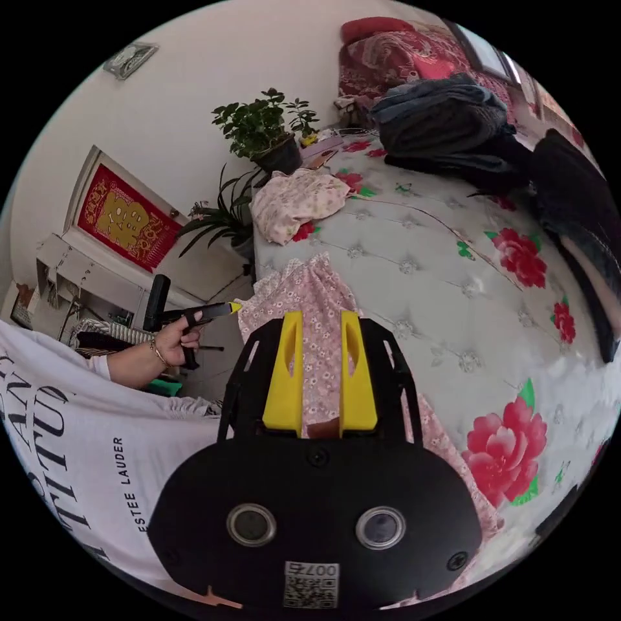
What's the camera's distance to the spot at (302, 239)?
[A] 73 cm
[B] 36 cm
A

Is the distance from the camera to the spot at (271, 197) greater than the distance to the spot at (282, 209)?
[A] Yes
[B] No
A

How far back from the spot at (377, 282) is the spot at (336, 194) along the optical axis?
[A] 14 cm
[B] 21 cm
A

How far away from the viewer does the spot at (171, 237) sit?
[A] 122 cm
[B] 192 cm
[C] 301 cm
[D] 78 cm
B

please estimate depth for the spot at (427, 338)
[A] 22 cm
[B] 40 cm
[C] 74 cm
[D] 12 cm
B

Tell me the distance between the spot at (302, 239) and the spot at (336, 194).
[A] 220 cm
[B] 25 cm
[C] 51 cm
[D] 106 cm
B

